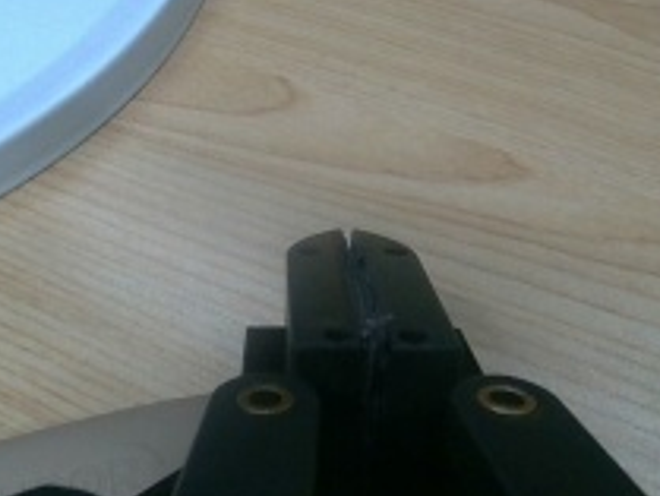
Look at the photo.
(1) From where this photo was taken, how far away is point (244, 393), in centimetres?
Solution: 7.3 cm
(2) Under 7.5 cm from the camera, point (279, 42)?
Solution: No
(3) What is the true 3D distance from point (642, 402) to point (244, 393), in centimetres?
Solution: 7.9 cm
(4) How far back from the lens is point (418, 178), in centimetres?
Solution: 14.2 cm
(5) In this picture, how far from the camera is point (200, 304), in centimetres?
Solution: 12.6 cm
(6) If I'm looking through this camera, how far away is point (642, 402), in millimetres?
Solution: 120 mm
